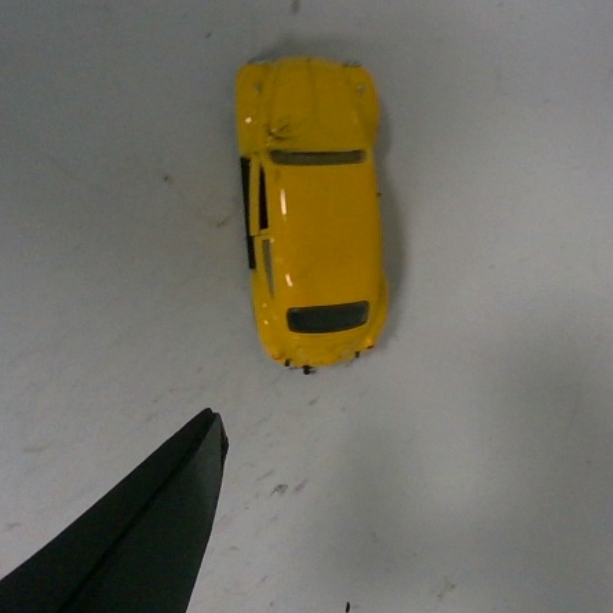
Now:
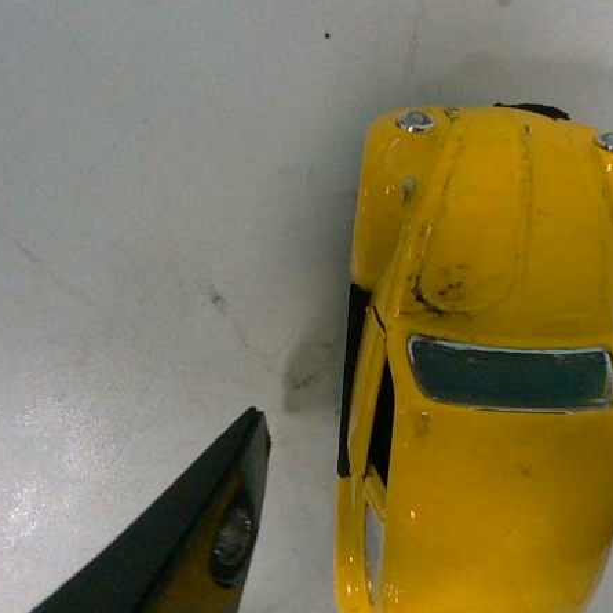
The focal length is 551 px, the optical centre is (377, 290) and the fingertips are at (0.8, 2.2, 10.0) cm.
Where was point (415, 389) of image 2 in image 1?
[272, 163]
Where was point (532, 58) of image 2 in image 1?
[315, 38]
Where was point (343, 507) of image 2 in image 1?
[254, 268]
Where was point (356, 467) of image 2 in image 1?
[255, 234]
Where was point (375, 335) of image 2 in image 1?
[254, 165]
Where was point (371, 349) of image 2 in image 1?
[253, 175]
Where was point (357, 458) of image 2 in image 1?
[255, 229]
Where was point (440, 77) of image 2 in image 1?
[270, 50]
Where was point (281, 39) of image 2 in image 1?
[184, 39]
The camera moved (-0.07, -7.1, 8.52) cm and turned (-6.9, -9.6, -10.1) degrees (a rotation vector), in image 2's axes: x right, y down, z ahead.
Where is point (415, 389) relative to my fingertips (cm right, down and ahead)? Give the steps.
Match in image 1: (272, 163)
Lens distortion: small
With the camera's turn undone = (272, 163) rotated by (6.9, 9.6, 10.1) degrees = (393, 84)
Parallax in y = 84 - 389 = -305 px
Pixels from centre = 84 - 290 = -206 px
Depth = (focal length × move down - pixels from centre × move ahead) / parallax = (551 × (-7.1) - (-206) × 8.52) / (-305) = (-3912.1 - (-1755.12)) / (-305) = -2156.98 / (-305) = 7.1 cm
Right of the camera = (x - centre x) × depth / focal length = (415 - 377) × 7.1 / 551 = 0.5 cm
Down from the camera = (y - centre y) × depth / focal length = (389 - 290) × 7.1 / 551 = 1.3 cm
Offset = (right, down, depth) - fingertips = (0.5, 1.3, 7.1) - (0.8, 2.2, 10.0) = (-0.3, -0.9, -2.9) cm
Between the fingers? no
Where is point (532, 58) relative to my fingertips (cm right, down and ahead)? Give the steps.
Match in image 1: (315, 38)
Lens distortion: small
With the camera's turn undone = (315, 38) rotated by (6.9, 9.6, 10.1) degrees = (461, -47)
Parallax in y = -47 - 58 = -105 px
Pixels from centre = -47 - 290 = -337 px
Depth = (focal length × move down - pixels from centre × move ahead) / parallax = (551 × (-7.1) - (-337) × 8.52) / (-105) = (-3912.1 - (-2871.24)) / (-105) = -1040.86 / (-105) = 9.9 cm
Right of the camera = (x - centre x) × depth / focal length = (532 - 377) × 9.9 / 551 = 2.8 cm
Down from the camera = (y - centre y) × depth / focal length = (58 - 290) × 9.9 / 551 = -4.2 cm
Offset = (right, down, depth) - fingertips = (2.8, -4.2, 9.9) - (0.8, 2.2, 10.0) = (2.0, -6.4, -0.1) cm
Between the fingers? no
